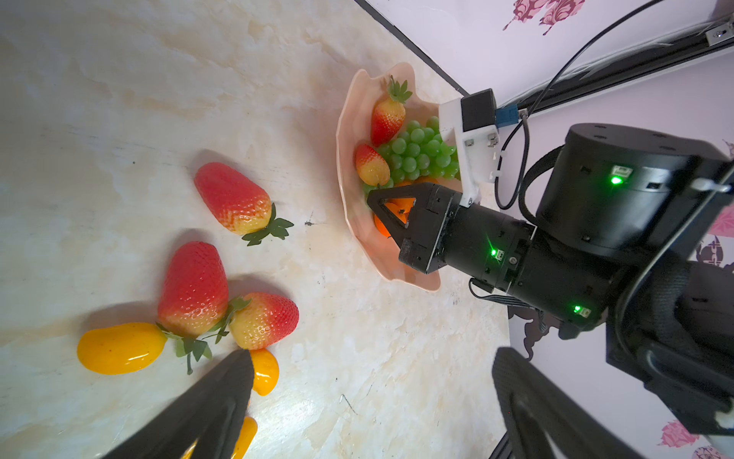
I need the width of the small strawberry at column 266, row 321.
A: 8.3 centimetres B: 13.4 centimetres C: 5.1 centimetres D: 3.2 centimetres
C
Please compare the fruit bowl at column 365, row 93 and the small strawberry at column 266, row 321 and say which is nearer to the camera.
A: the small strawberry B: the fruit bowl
A
